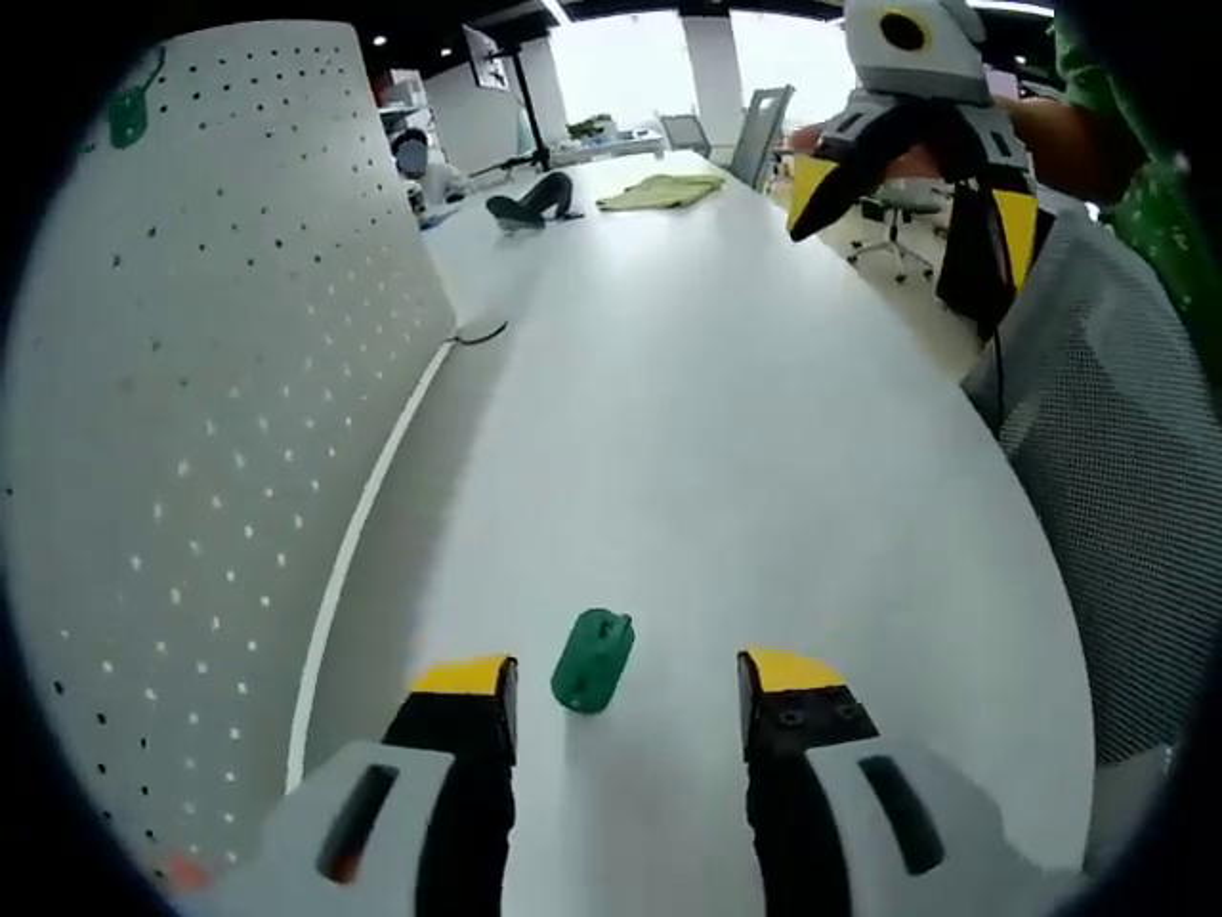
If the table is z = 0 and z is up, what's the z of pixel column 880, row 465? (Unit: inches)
approximately 0.0 inches
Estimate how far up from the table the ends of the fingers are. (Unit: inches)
approximately 1.6 inches
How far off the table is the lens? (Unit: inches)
approximately 6.6 inches
